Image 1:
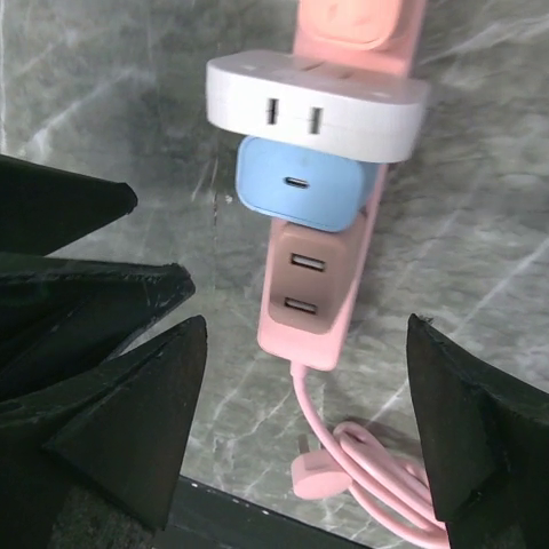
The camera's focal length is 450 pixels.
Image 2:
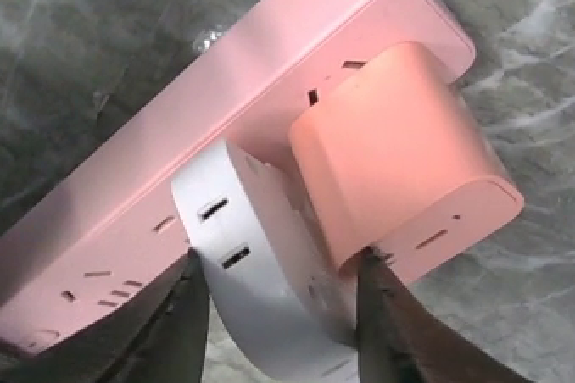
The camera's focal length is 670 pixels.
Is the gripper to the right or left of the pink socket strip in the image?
right
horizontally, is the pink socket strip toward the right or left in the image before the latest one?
right
